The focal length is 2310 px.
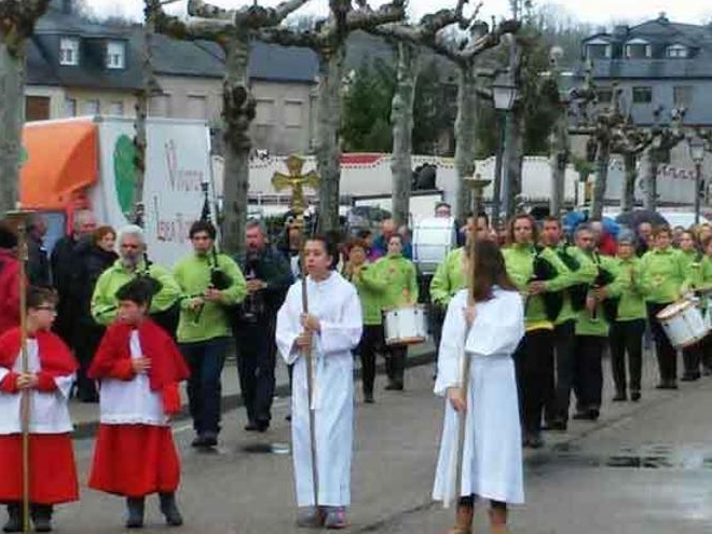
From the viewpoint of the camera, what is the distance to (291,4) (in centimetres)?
2982

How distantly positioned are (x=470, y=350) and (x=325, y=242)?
1.58 meters

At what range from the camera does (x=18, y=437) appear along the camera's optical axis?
13.2 m

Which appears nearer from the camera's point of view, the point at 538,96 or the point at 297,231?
the point at 297,231

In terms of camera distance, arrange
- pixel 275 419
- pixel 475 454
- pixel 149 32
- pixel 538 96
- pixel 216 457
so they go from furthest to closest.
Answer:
pixel 538 96 → pixel 149 32 → pixel 275 419 → pixel 216 457 → pixel 475 454

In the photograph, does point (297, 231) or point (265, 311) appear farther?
point (265, 311)

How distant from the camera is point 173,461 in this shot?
13490 millimetres

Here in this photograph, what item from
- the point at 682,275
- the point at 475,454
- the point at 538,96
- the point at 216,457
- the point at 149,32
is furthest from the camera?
the point at 538,96

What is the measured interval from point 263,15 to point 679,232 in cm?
590

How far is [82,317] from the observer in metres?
21.1

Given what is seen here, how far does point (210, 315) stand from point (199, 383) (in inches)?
21.0

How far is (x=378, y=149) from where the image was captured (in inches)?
3122

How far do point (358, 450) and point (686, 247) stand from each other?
955 centimetres

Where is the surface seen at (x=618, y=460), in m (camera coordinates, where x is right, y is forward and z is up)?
(1.98, 17.44, -1.46)

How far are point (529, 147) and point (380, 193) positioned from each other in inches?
675

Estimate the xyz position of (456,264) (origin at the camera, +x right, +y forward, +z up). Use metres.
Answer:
(0.81, 18.53, 0.02)

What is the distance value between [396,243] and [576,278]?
5.45m

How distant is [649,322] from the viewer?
2545cm

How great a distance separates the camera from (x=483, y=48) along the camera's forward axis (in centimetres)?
3886

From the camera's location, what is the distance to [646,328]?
24.2 metres

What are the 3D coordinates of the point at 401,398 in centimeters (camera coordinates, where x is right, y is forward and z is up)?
(46, 2345, -133)

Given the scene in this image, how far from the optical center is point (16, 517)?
1342cm

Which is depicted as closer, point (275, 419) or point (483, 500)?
point (483, 500)
